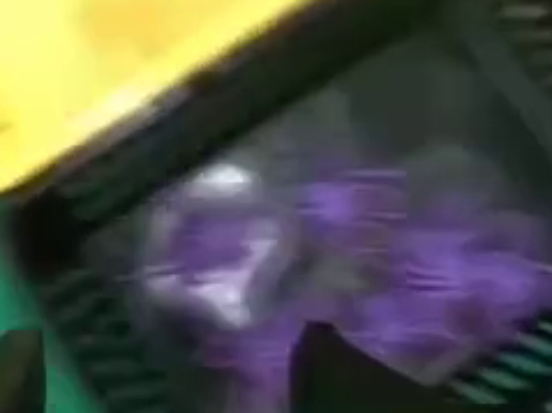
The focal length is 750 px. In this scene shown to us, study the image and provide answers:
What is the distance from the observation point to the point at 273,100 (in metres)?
0.206

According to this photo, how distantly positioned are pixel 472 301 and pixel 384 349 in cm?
2.7

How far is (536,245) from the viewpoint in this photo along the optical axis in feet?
0.730

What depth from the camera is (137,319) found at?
0.199 m

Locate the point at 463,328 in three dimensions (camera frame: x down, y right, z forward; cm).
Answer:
(3.3, 4.8, 21.6)

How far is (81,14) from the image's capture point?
8.50 inches

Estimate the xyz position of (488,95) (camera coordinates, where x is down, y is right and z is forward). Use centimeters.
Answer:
(-3.1, 5.7, 23.1)

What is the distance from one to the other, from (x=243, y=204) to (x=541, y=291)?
82mm

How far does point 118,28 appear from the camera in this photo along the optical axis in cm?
21.7

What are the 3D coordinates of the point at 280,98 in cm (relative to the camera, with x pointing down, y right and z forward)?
(-2.9, 0.0, 20.9)

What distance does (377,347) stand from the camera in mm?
212

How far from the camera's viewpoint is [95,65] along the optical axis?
21.3 centimetres

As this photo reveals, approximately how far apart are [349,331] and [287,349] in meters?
0.017

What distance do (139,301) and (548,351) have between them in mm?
104

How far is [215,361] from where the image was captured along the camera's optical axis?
0.669 ft

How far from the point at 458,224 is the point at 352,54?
5.4 centimetres

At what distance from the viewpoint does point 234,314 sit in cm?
20.6

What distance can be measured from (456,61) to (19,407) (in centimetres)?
18.2
